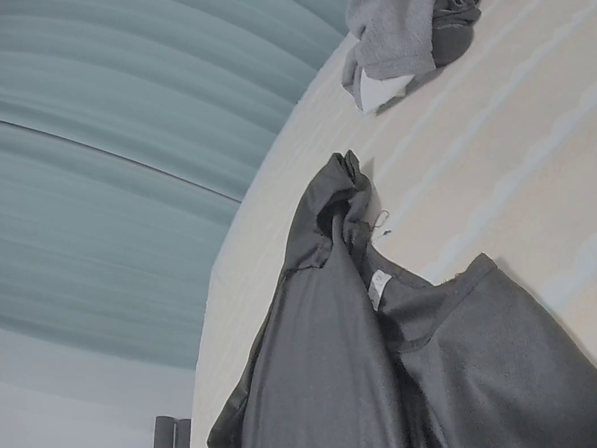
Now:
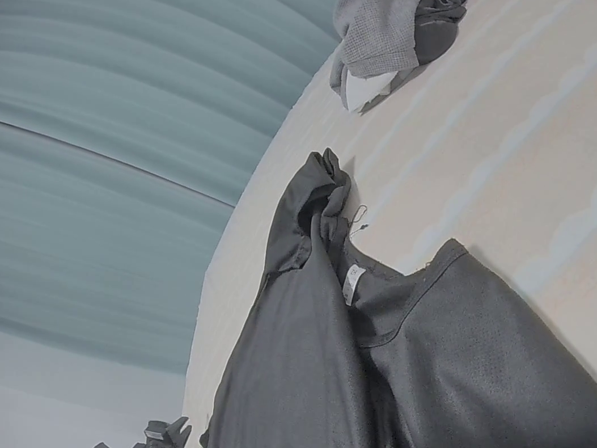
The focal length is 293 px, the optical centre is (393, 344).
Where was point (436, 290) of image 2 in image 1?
[468, 302]
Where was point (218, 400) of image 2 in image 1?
[237, 397]
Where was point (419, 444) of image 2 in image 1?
[452, 445]
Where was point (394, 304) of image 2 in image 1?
[423, 312]
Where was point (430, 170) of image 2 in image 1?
[453, 179]
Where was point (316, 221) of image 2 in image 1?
[338, 224]
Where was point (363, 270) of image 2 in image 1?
[389, 276]
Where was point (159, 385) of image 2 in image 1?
[167, 381]
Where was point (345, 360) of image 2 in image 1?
[377, 365]
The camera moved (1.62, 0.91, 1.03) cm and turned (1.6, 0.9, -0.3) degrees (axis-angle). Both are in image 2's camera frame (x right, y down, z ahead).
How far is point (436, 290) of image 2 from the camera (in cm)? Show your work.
Match in image 1: (468, 302)
Lens distortion: small
Corrected for the turn = (468, 302) rotated by (-1.6, -0.9, 0.3) degrees = (463, 311)
Shift in x = 463 - 436 = 27 px
Pixels from centre = 463 - 393 = 70 px
Depth = (focal length * move right - pixels from centre * move ahead) / shift = (293 * 1.62 - 70 * 1.03) / 27 = (474.66 - 72.1) / 27 = 402.56 / 27 = 14.9 cm
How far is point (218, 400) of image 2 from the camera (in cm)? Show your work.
Match in image 1: (237, 397)
Lens distortion: too large to triangulate
Depth by eye ≈ 42.9 cm
